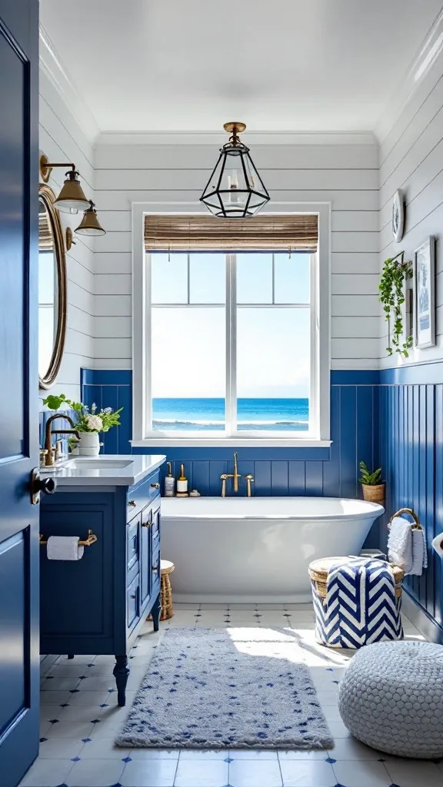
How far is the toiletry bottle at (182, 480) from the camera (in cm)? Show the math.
Edges: (182, 463), (182, 497)
Physical size ≈ 22.8 cm
Size in pixels = 497 - 463 = 34 px
Focal length ≈ 700 px
Distance = focal length * physical size / size in pixels = 700 * 22.8 / 34 = 469.4 cm
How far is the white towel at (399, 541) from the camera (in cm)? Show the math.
Edges: (403, 517), (404, 572)
Physical size ≈ 28.6 cm
Size in pixels = sqrt((404 - 403)^2 + (572 - 517)^2) = 55 px
Distance = focal length * physical size / size in pixels = 700 * 28.6 / 55 = 364.0 cm
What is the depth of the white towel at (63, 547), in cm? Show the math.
Edges: (46, 548), (84, 548)
Physical size ≈ 14.7 cm
Size in pixels = 84 - 46 = 38 px
Distance = focal length * physical size / size in pixels = 700 * 14.7 / 38 = 270.8 cm
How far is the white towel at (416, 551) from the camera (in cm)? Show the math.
Edges: (421, 528), (416, 575)
Physical size ≈ 24.6 cm
Size in pixels = sqrt((421 - 416)^2 + (575 - 528)^2) = 47 px
Distance = focal length * physical size / size in pixels = 700 * 24.6 / 47 = 366.4 cm
